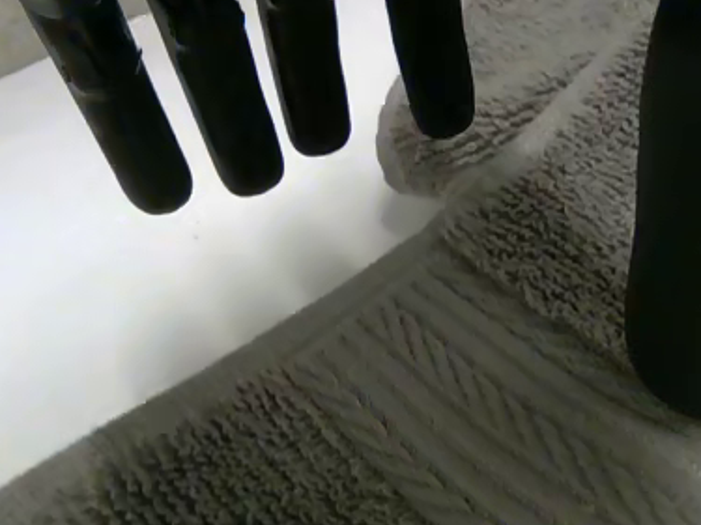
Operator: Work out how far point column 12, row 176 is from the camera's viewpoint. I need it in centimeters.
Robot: Maybe 43 centimeters.
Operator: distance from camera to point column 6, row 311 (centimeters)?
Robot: 33 centimeters or so.
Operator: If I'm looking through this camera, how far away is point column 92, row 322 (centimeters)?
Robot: Point column 92, row 322 sits about 31 centimeters away.
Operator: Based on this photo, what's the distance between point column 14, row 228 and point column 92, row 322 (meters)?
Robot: Best guess: 0.10 meters.
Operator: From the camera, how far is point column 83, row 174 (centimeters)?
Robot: Depth: 40 centimeters.
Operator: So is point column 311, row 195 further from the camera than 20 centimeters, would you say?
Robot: Yes.
